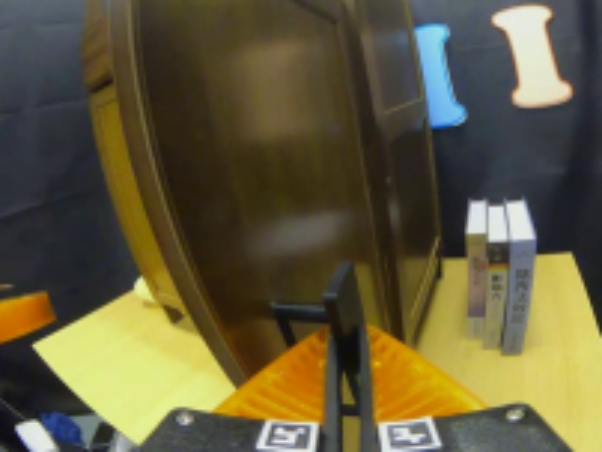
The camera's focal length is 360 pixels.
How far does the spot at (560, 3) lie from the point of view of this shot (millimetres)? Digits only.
512
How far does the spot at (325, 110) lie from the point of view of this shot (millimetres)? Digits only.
244
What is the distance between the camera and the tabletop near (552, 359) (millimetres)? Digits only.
389
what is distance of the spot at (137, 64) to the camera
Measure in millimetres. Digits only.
97
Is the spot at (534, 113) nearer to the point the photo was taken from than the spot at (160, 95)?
No.
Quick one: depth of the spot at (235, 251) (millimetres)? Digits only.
151
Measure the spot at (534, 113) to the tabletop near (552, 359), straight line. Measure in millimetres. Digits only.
669
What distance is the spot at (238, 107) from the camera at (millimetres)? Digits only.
151
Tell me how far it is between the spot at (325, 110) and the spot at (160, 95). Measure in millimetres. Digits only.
160
